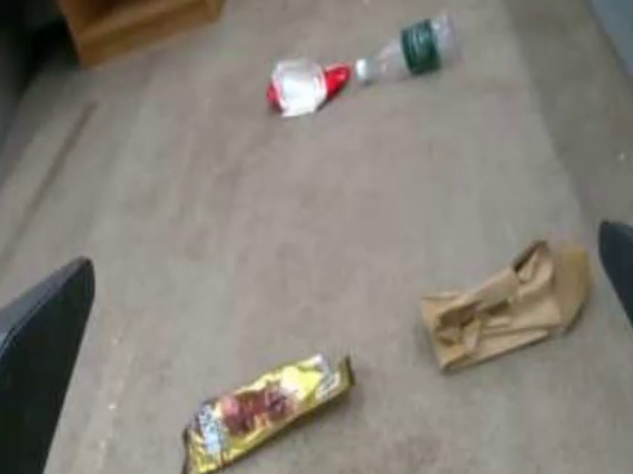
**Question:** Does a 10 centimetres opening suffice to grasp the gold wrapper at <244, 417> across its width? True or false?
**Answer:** true

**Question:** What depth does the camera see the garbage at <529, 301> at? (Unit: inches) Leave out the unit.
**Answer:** 26.1

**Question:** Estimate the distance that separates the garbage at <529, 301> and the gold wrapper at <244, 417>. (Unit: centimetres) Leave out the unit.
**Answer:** 32.4

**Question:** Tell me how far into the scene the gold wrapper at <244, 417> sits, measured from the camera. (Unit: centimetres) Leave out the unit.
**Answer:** 71.9

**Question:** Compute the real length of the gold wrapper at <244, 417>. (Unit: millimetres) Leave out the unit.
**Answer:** 199

